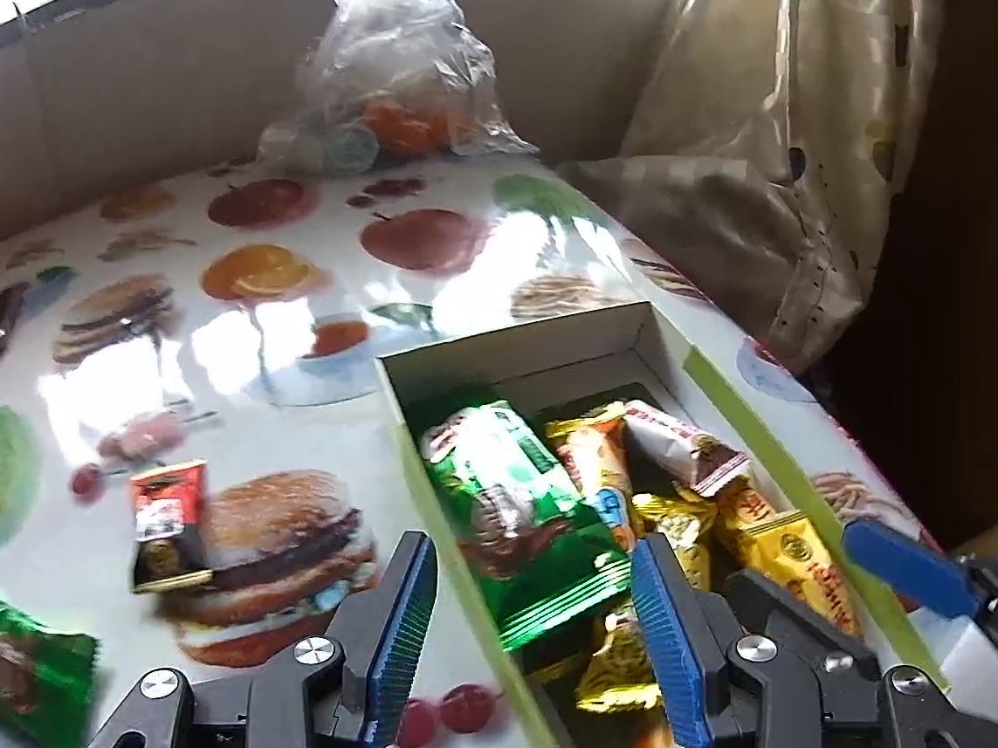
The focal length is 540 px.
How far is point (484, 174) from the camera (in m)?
0.437
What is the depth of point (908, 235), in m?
0.573
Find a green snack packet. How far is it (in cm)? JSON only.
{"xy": [540, 552], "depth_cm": 17.7}
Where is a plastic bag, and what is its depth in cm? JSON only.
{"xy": [399, 79], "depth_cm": 36.6}
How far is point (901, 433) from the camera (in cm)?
76.2
